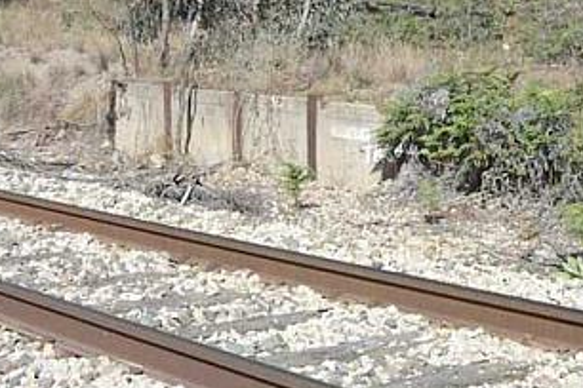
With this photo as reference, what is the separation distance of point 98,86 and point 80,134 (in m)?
1.61

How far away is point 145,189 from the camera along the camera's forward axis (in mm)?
13108

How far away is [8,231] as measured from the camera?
10676mm

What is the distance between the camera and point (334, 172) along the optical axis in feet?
43.8

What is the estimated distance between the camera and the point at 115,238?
399 inches

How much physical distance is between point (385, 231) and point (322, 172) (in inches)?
109

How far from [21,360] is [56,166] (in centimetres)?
908

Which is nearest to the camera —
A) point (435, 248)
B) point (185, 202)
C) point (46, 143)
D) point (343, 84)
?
point (435, 248)

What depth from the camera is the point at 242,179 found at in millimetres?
13901

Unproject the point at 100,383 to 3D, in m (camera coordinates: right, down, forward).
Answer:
(-0.98, 0.97, 6.26)

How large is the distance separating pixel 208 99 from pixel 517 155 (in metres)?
4.90

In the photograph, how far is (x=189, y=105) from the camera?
50.1ft

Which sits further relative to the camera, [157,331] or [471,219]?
[471,219]

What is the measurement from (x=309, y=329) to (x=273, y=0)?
10.6 metres

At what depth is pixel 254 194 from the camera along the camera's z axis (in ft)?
41.9

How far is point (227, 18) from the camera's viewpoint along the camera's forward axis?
1718 centimetres

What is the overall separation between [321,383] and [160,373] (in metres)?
1.02

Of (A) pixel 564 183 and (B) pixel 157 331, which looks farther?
(A) pixel 564 183

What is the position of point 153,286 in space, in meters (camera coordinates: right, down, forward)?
(-0.97, 0.65, 8.57)

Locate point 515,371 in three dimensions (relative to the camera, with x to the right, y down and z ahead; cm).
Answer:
(118, 94, 640)

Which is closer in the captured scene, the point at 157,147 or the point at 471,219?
the point at 471,219

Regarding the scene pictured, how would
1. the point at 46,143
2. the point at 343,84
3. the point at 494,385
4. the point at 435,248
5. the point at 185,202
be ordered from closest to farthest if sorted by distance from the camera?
the point at 494,385, the point at 435,248, the point at 185,202, the point at 343,84, the point at 46,143

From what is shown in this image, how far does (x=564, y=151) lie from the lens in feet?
35.5
